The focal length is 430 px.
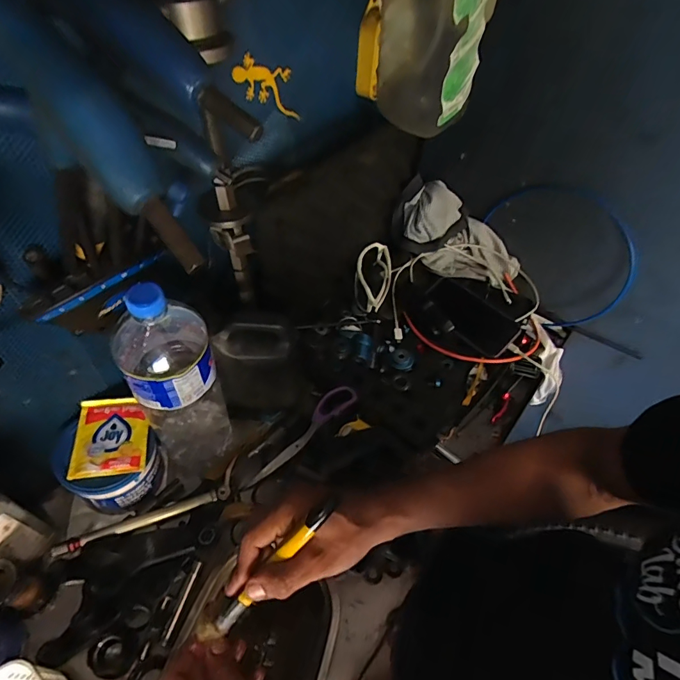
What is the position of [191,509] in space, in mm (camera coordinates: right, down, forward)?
(-186, 212, 537)

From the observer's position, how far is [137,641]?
0.464 meters

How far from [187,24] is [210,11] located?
2.3 centimetres

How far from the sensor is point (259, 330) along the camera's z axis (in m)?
0.503

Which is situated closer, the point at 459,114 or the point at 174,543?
the point at 459,114

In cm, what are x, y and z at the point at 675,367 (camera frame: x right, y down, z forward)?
(53.8, 4.5, 68.8)

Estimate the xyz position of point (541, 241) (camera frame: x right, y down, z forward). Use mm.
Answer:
(334, -164, 713)

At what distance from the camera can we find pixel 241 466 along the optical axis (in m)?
0.622

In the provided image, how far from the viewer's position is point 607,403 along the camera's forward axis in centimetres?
77.2

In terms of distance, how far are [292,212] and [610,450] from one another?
42.1 cm

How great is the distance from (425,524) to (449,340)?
1.022ft

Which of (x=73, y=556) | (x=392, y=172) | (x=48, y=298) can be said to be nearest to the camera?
(x=48, y=298)

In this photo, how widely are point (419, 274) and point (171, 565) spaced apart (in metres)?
0.560

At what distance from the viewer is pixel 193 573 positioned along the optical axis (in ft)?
1.623

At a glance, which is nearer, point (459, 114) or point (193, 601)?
point (459, 114)

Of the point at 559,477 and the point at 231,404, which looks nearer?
the point at 559,477

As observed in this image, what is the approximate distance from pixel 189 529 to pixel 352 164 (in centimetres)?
51.6

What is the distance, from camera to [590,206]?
2.030ft

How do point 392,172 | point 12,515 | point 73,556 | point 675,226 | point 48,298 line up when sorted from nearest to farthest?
1. point 48,298
2. point 12,515
3. point 73,556
4. point 675,226
5. point 392,172

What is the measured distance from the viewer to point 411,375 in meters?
0.630

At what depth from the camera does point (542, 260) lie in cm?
73.1

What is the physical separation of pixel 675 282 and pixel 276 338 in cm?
57.1

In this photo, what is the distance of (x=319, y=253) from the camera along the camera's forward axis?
64.3 centimetres
